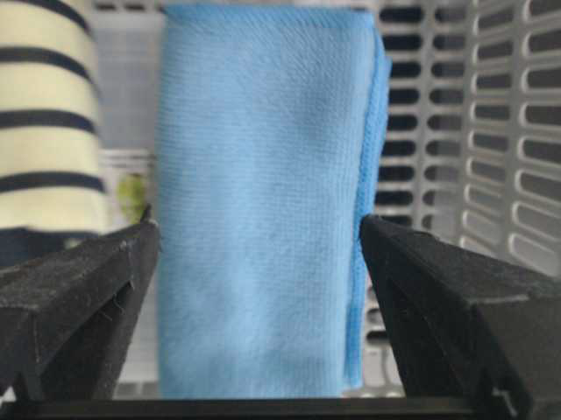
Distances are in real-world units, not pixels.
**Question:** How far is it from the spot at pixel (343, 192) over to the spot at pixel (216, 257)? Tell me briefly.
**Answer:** Around 5 centimetres, point to point.

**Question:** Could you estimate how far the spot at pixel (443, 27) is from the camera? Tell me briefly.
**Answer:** About 33 centimetres from the camera.

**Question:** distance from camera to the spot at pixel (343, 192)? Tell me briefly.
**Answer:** About 18 centimetres from the camera.

